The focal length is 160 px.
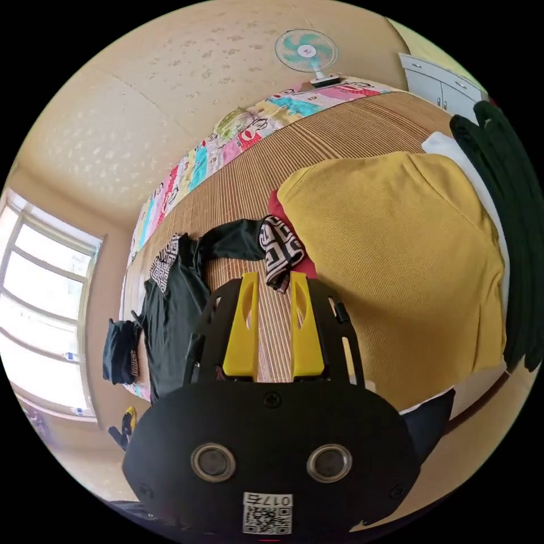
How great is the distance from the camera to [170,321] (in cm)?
44.1

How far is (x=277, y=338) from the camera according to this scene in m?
0.27

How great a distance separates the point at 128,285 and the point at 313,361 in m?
1.27

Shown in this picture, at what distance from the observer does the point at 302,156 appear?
37.3 centimetres

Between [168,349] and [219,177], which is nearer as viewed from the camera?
[168,349]

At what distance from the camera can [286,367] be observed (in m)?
0.25

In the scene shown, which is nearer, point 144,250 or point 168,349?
point 168,349

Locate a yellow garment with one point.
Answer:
[391, 267]

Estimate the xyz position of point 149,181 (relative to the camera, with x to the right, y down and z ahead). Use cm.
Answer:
(-114.8, -91.5, 108.4)

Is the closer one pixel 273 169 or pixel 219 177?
pixel 273 169

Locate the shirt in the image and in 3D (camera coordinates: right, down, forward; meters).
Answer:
[170, 306], at (-0.328, 0.096, 0.460)

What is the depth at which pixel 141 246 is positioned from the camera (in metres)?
0.86

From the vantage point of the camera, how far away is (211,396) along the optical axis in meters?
0.04

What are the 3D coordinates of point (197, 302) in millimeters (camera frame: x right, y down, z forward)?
(-193, 67, 397)

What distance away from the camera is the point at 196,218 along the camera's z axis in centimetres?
54.7

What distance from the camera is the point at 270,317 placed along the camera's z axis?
29.2cm

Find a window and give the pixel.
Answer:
[39, 317]

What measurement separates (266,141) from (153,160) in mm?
1196

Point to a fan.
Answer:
(306, 51)

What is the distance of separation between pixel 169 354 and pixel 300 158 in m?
0.70

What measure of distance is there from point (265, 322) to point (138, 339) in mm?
715
